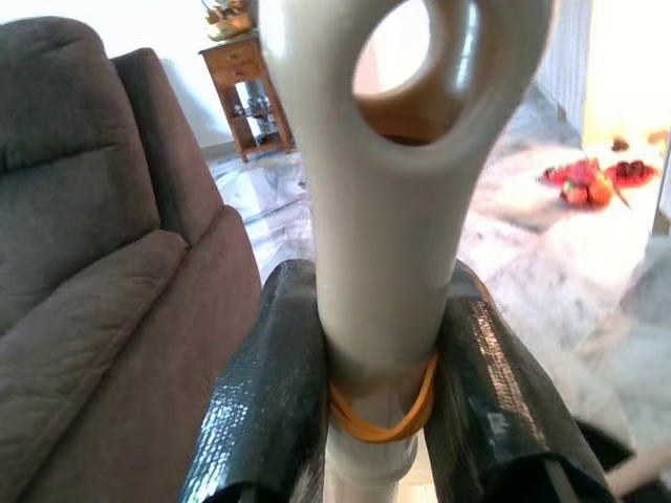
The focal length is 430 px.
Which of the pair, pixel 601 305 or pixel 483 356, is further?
pixel 601 305

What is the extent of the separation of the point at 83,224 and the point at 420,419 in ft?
2.88

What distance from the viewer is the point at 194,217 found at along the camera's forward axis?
2.997 ft

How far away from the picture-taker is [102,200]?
0.79 metres

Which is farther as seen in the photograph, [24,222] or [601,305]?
[601,305]

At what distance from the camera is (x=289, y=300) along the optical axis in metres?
0.07

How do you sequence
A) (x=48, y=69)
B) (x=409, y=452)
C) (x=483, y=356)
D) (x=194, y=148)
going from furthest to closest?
(x=194, y=148) > (x=48, y=69) > (x=409, y=452) > (x=483, y=356)

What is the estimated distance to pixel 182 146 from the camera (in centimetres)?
90.4

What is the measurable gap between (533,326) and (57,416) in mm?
1025

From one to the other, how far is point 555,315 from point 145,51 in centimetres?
114.3

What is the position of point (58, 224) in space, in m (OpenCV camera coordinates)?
(-0.525, -0.047, 0.793)

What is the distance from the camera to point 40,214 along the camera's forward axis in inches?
31.28

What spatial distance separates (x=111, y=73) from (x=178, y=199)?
0.26 meters

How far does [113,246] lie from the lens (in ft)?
2.65

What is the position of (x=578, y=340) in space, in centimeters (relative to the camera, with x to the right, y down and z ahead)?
(57.7, 21.8, 102.7)

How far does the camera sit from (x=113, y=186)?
79.4 cm

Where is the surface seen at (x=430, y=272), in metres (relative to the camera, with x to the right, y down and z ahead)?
(0.013, 0.003, 0.061)

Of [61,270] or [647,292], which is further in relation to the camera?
[647,292]

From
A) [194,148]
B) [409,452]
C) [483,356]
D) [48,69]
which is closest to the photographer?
[483,356]

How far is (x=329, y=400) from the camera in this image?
6.8 centimetres

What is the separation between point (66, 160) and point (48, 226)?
128mm

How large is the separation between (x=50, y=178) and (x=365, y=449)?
35.65 inches

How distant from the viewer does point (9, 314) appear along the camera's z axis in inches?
33.46
